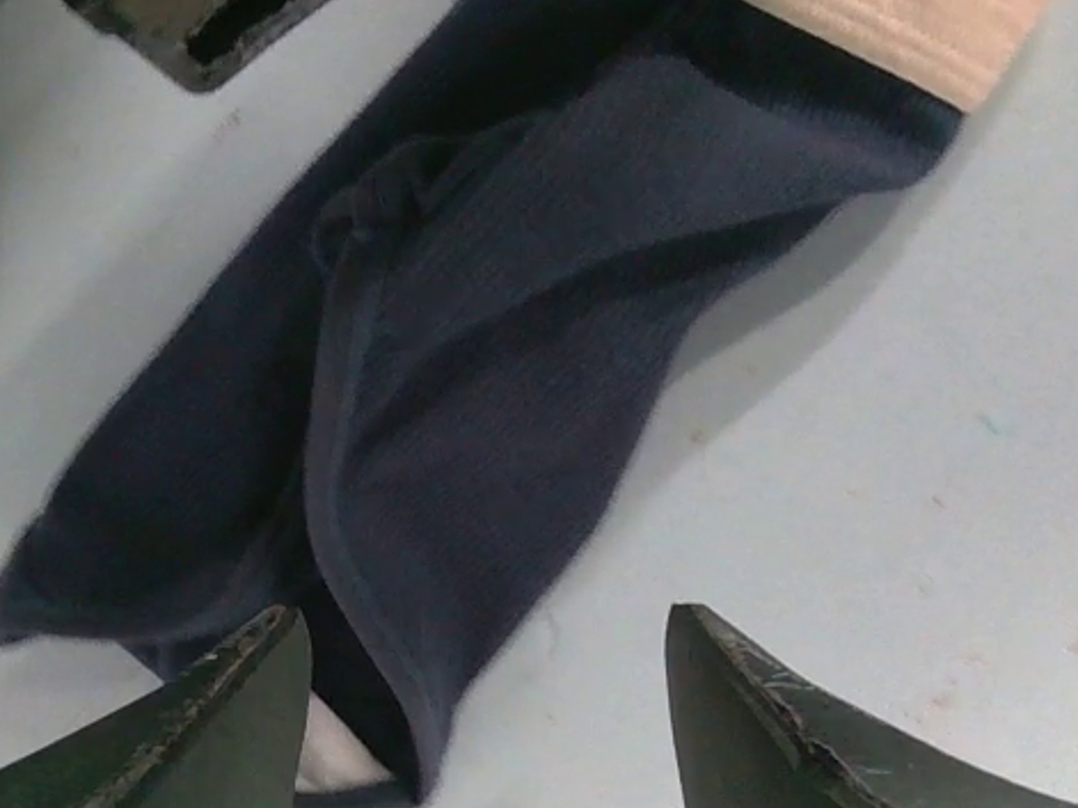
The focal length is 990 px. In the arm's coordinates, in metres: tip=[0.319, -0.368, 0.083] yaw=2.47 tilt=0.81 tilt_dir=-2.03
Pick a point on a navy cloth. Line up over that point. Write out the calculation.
Navy cloth: pixel (355, 456)
Where the gripper would land: (549, 572)
Gap right in the picture ≈ -0.030 m
Gap up in the picture ≈ 0.026 m
Picture right, in the arm's axes = (cos(yaw), sin(yaw)) = (cos(2.47), sin(2.47)) = (-0.783, 0.622)
Picture up, in the arm's axes = (-sin(yaw), cos(yaw)) = (-0.622, -0.783)
Move = gap right * picture right + gap up * picture up = -0.030 * (-0.783, 0.622) + 0.026 * (-0.622, -0.783) = (0.007, -0.039) m
Goal = tip + move = (0.319, -0.368) + (0.007, -0.039) = (0.326, -0.407) m
Distance to move = sqrt(0.007^2 + (-0.039)^2) = 0.040 m
Lined up before the move (within 0.02 m)? 0.040 >= 0.02, so no
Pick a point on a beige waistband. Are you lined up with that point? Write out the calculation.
Beige waistband: pixel (934, 12)
Where the gripper would land: (549, 572)
Gap right in the picture ≈ 0.070 m
Gap up in the picture ≈ 0.102 m
Picture right, in the arm's axes = (cos(yaw), sin(yaw)) = (cos(2.47), sin(2.47)) = (-0.783, 0.622)
Picture up, in the arm's axes = (-sin(yaw), cos(yaw)) = (-0.622, -0.783)
Move = gap right * picture right + gap up * picture up = 0.070 * (-0.783, 0.622) + 0.102 * (-0.622, -0.783) = (-0.118, -0.036) m
Goal = tip + move = (0.319, -0.368) + (-0.118, -0.036) = (0.201, -0.404) m
Distance to move = sqrt((-0.118)^2 + (-0.036)^2) = 0.123 m
Lined up (within 0.02 m)? 0.123 >= 0.02, so no
